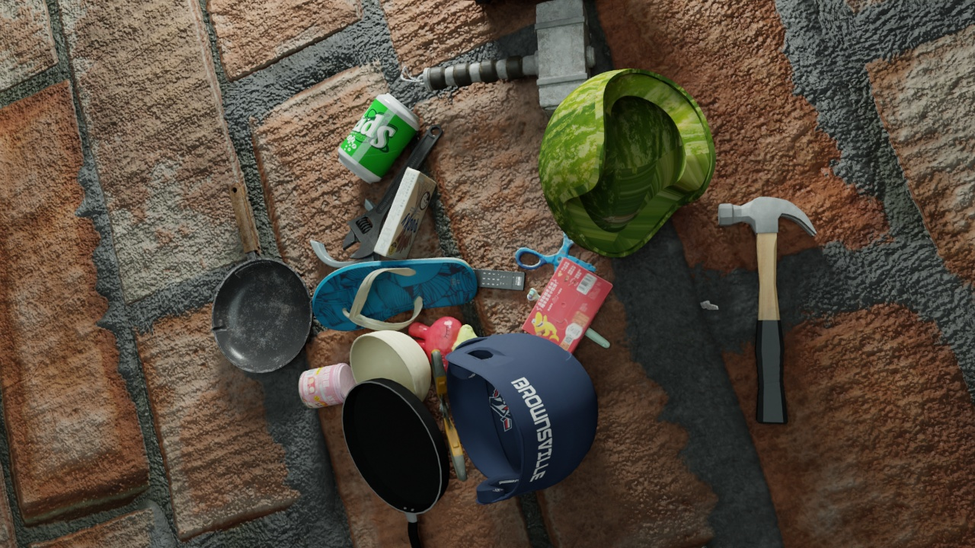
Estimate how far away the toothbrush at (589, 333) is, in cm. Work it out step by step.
Edges: (528, 292), (609, 346)
True span parallel to the image plane ≈ 15.6 cm
Span in pixels = √((609 - 528)² + (346 - 292)²) = 97 px
Focal length ≈ 700 px
Depth = focal length × true span / span in pixels = 700 × 15.6 / 97 = 112.6 cm
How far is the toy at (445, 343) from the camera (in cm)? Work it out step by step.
Edges: (408, 328), (447, 363)
True span parallel to the image plane ≈ 8.8 cm
Span in pixels = √((447 - 408)² + (363 - 328)²) = 52 px
Depth = focal length × true span / span in pixels = 700 × 8.8 / 52 = 118.5 cm
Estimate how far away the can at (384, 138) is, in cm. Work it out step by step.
Edges: (403, 104), (352, 172)
True span parallel to the image plane ≈ 14.5 cm
Span in pixels = √((403 - 352)² + (172 - 104)²) = 85 px
Depth = focal length × true span / span in pixels = 700 × 14.5 / 85 = 119.4 cm
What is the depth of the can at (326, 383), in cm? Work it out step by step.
Edges: (298, 392), (354, 381)
True span parallel to the image plane ≈ 9.7 cm
Span in pixels = √((354 - 298)² + (392 - 381)²) = 57 px
Depth = focal length × true span / span in pixels = 700 × 9.7 / 57 = 119.1 cm
